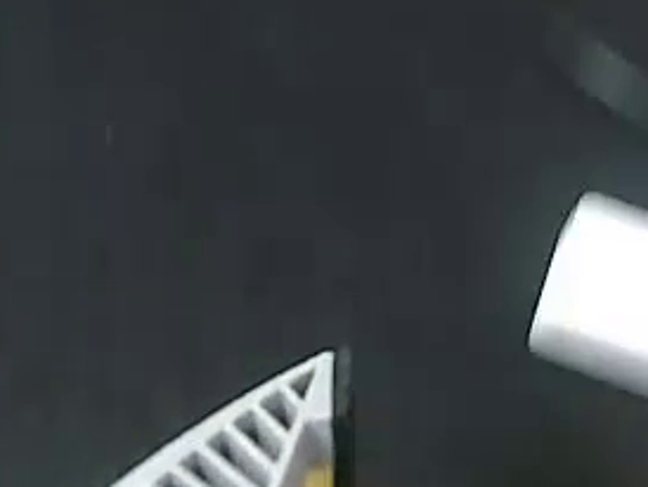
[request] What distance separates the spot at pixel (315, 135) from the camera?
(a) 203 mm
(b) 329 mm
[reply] b
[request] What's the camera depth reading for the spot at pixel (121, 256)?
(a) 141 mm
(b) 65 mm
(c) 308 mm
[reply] c
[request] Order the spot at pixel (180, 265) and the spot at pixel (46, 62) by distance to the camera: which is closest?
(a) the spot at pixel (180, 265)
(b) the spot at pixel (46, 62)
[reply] a
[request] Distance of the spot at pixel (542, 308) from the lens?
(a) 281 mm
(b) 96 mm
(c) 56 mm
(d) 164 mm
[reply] a
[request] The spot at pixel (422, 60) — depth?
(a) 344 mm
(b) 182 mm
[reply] a
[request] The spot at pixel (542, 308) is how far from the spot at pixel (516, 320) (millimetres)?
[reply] 8 mm
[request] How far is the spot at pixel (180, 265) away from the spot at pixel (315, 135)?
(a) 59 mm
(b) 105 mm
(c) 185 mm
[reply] a
